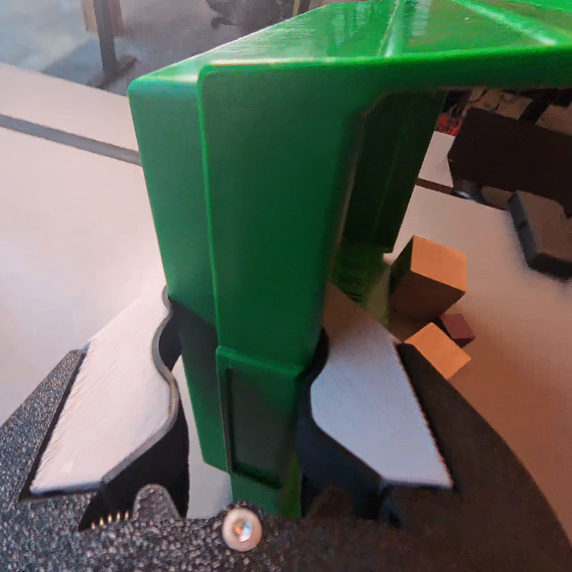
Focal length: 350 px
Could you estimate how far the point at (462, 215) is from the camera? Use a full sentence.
Seen from the camera, the point at (462, 215) lies at a depth of 19.0 in.

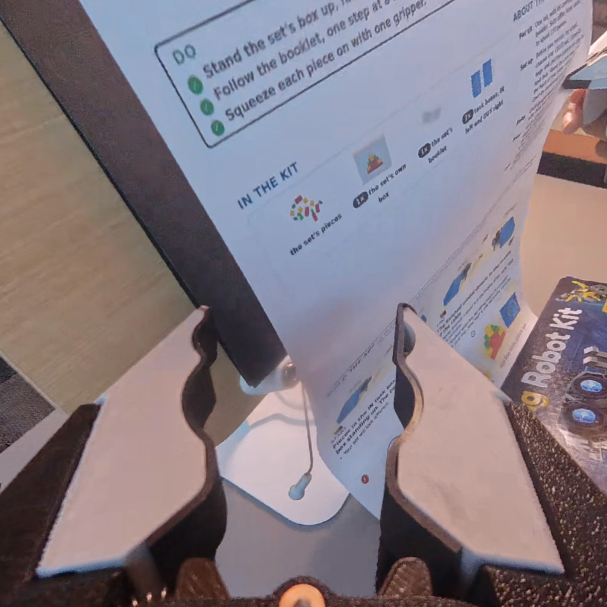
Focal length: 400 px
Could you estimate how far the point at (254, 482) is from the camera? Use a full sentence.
Seen from the camera, the point at (254, 482) lies at a depth of 12.2 in.

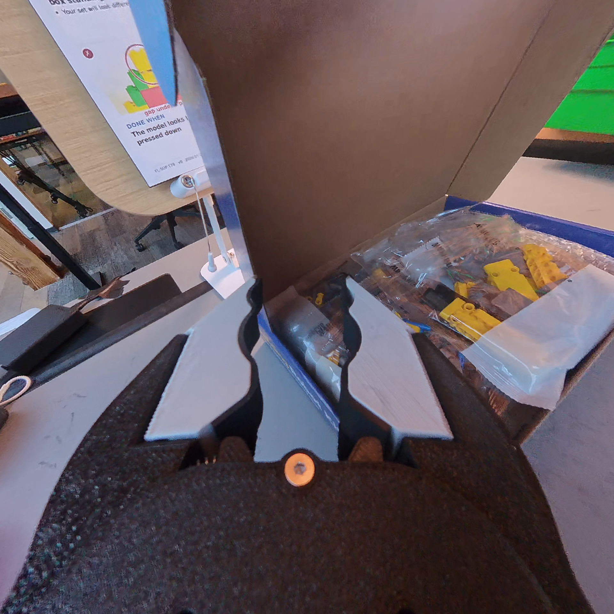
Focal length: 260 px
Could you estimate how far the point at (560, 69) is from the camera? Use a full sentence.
Seen from the camera, the point at (560, 69) lies at a depth of 8.8 in.

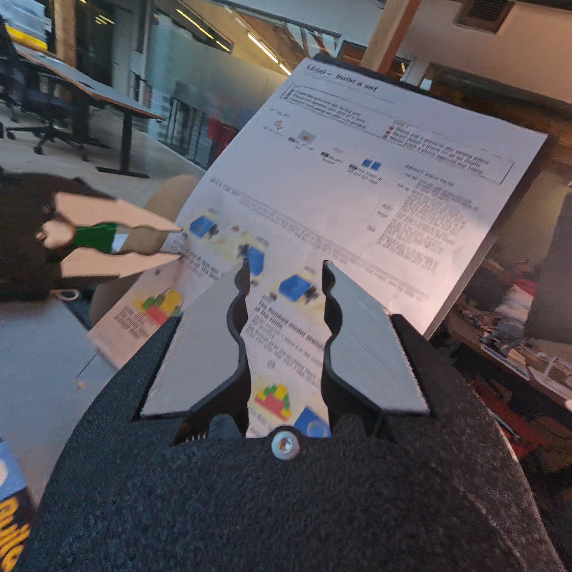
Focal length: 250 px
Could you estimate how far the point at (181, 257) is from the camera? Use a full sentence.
Seen from the camera, the point at (181, 257) lies at a depth of 10.8 in.

